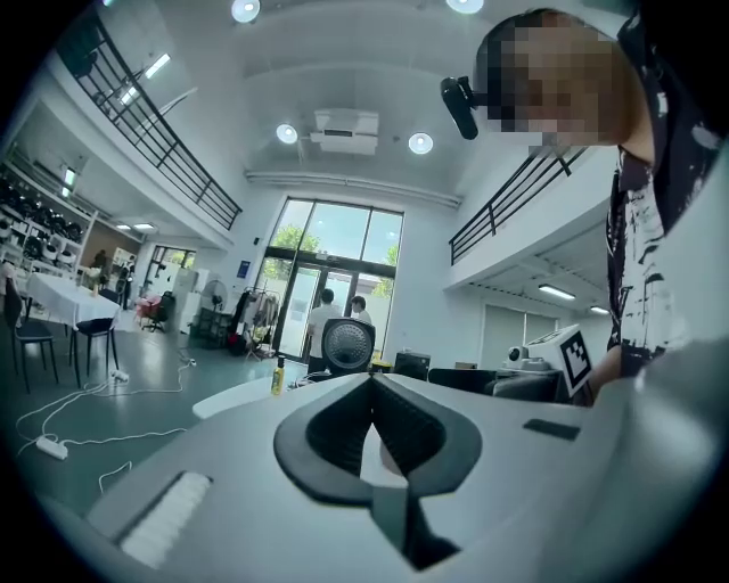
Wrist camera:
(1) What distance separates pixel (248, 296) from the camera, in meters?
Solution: 3.504 meters or so.
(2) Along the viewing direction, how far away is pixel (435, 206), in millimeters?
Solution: About 4392 millimeters.
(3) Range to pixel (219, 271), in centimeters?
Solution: Around 385.7 centimeters.
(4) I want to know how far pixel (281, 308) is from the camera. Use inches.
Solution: Close to 157.0 inches.
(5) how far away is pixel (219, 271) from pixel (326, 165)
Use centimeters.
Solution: Best guess: 425.0 centimeters.
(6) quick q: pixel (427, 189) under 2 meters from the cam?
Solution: no
